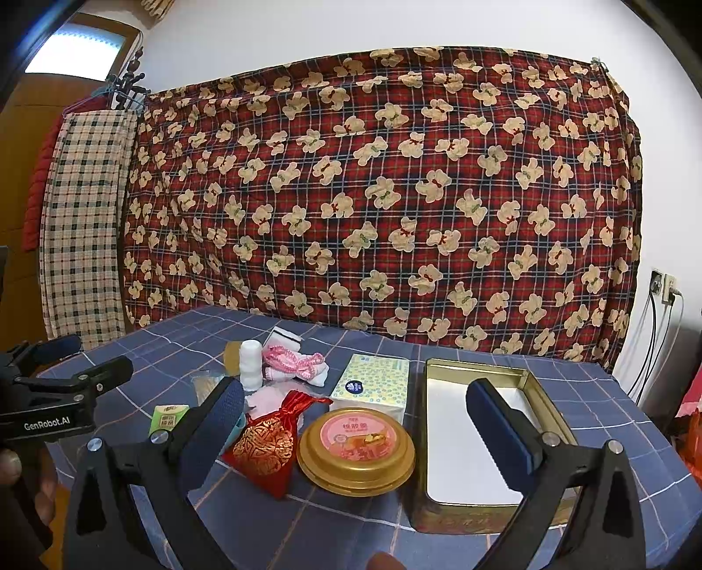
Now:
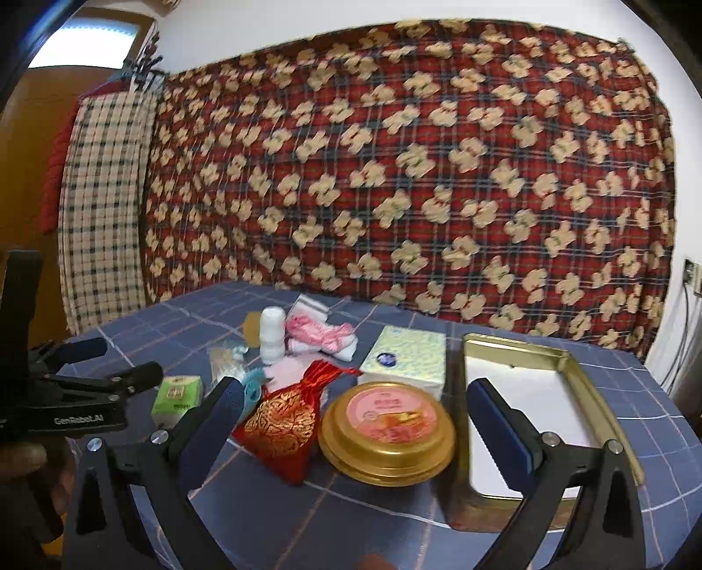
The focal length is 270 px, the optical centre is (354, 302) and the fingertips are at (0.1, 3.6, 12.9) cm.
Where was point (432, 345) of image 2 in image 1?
[396, 372]
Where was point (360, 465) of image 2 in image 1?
[334, 480]
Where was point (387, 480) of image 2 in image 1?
[357, 492]
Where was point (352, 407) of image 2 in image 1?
[324, 432]
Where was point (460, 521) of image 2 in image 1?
[422, 524]
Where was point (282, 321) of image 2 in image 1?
[259, 352]
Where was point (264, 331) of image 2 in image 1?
[243, 362]
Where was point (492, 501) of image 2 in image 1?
[446, 508]
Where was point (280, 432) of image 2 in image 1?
[264, 454]
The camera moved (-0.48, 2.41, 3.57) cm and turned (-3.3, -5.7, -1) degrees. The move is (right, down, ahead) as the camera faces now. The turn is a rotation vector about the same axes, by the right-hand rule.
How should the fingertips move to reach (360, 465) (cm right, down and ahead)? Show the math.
Match in image 1: (334, 480)
Lens distortion: too large to triangulate
Estimated depth ≈ 17.0 cm
Right of the camera ≈ 0.5 cm
Down from the camera ≈ 11.8 cm
Offset = (right, down, depth) - fingertips = (0.5, 11.8, 17.0) - (0.1, 3.6, 12.9) = (0.4, 8.2, 4.1) cm
If I closed now, would that point be between the fingertips? no
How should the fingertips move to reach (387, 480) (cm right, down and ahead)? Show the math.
Match in image 1: (357, 492)
Lens distortion: too large to triangulate
Estimated depth ≈ 16.2 cm
Right of the camera ≈ 2.4 cm
Down from the camera ≈ 12.8 cm
Offset = (right, down, depth) - fingertips = (2.4, 12.8, 16.2) - (0.1, 3.6, 12.9) = (2.3, 9.2, 3.3) cm
If I closed now, would that point be between the fingertips? no
